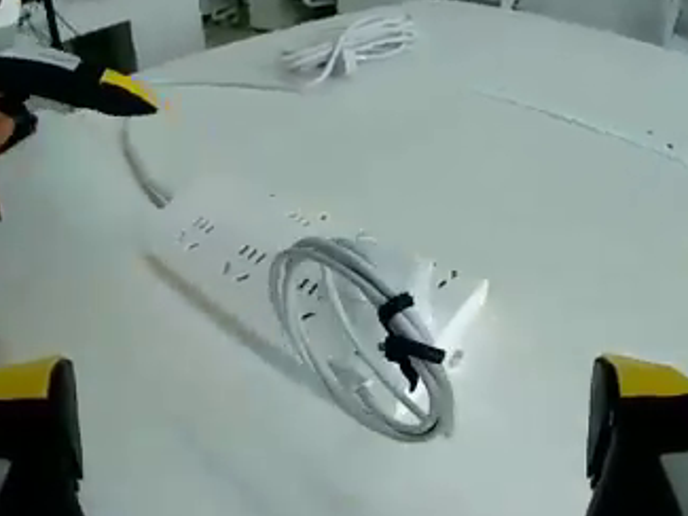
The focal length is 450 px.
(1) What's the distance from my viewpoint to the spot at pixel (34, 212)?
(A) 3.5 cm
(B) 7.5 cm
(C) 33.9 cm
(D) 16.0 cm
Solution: (C) 33.9 cm
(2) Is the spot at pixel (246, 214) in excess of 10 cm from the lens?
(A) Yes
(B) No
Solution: (A) Yes
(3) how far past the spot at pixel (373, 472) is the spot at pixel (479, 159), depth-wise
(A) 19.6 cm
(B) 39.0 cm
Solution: (A) 19.6 cm
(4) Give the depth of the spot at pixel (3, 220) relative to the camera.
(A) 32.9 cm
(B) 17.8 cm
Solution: (A) 32.9 cm
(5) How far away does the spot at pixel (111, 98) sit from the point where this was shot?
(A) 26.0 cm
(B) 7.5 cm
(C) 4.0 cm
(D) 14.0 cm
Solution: (A) 26.0 cm
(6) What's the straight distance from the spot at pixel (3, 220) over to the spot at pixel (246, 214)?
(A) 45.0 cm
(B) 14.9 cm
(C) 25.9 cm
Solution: (C) 25.9 cm
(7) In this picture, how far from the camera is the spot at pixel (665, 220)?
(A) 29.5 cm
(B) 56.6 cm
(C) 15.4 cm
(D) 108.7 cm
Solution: (A) 29.5 cm
